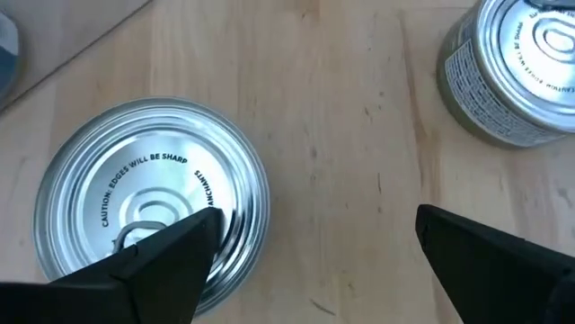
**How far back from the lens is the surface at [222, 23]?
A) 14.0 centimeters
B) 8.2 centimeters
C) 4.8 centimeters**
A

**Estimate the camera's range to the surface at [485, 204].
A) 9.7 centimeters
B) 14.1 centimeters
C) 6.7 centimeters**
B

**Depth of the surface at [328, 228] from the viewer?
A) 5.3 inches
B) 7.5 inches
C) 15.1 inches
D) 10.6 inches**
A

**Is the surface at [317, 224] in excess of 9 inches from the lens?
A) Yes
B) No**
B

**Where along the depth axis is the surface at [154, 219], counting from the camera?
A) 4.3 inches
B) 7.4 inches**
A

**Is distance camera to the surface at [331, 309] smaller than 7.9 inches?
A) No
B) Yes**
B

